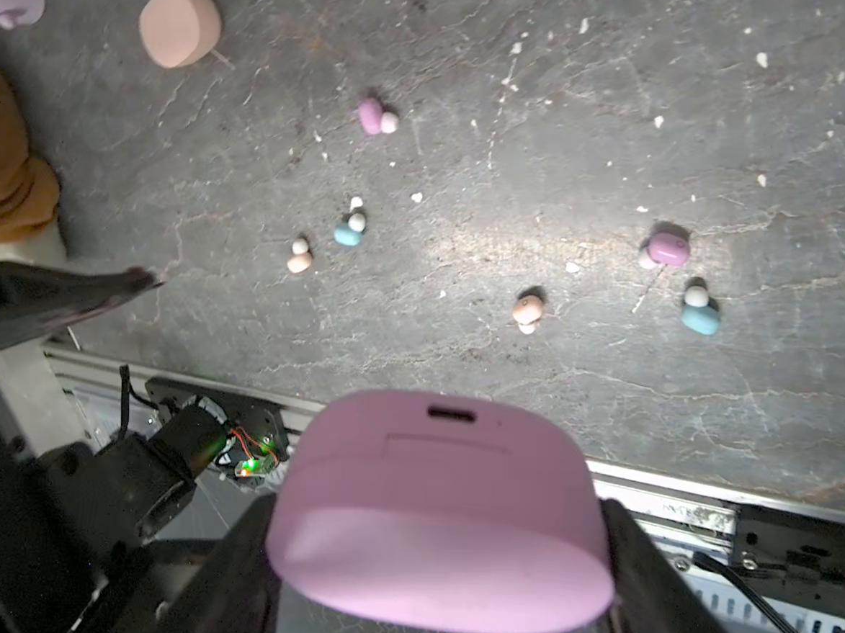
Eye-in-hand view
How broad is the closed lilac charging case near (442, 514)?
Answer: 2.1in
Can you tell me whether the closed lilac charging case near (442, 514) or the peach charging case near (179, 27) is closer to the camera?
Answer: the closed lilac charging case
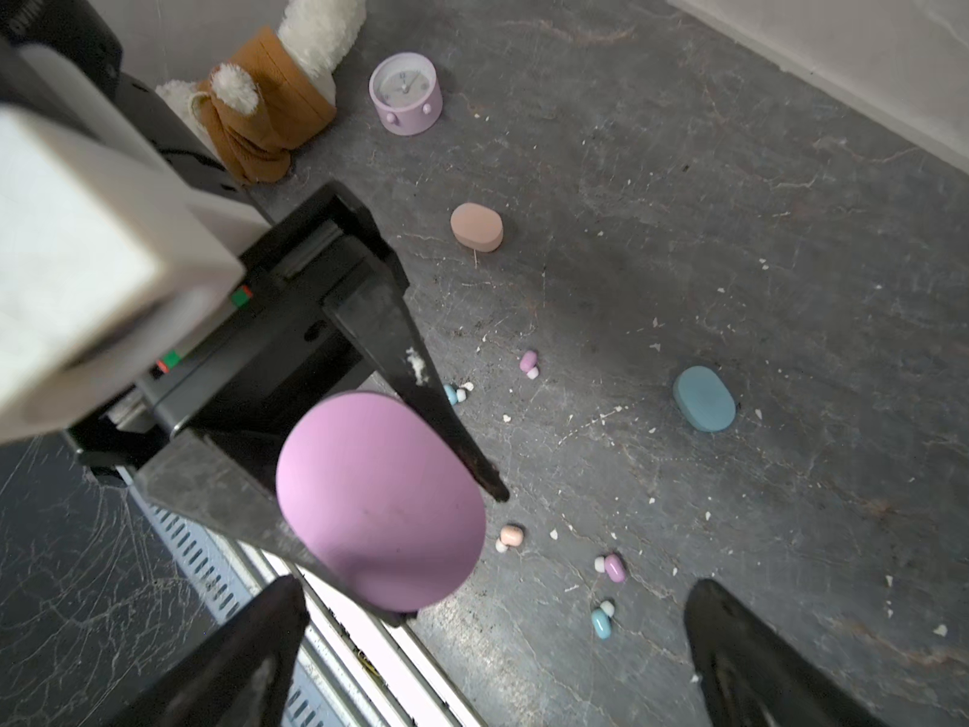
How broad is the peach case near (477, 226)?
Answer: 2.5in
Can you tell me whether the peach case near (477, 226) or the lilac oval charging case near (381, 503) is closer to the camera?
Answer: the lilac oval charging case
